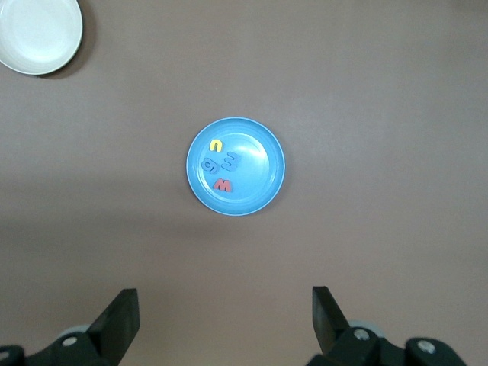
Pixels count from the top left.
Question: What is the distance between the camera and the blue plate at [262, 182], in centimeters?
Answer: 61.1 cm.

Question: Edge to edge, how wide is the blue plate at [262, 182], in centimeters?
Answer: 19.9 cm.

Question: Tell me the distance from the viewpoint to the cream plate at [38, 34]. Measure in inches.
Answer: 23.2 in.

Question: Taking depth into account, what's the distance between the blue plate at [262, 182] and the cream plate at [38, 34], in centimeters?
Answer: 54.3 cm.

